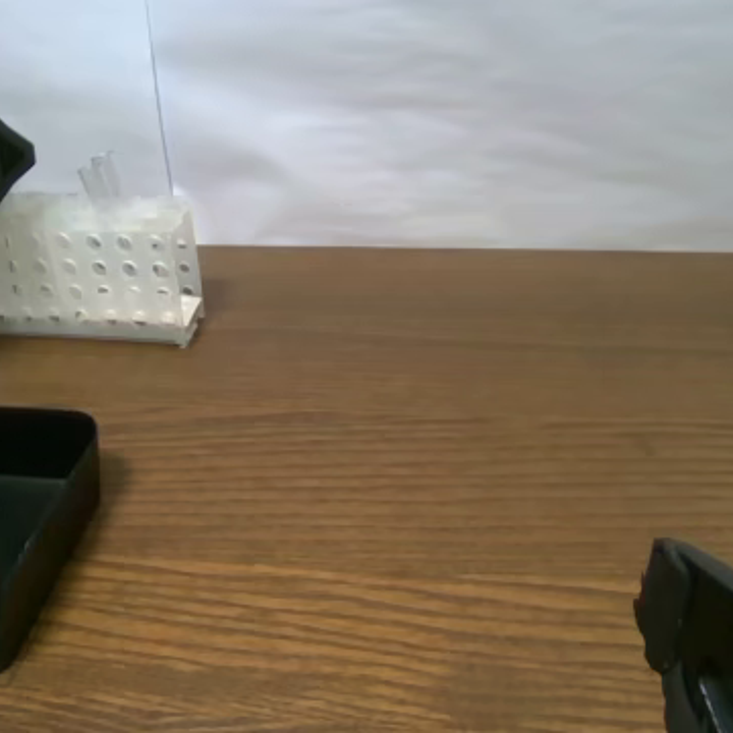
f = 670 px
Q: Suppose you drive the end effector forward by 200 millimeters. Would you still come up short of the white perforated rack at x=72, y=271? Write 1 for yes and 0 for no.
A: 1
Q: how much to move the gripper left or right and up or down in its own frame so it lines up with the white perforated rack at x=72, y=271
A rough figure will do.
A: You'd move 177 millimeters to the left and 84 millimeters down.
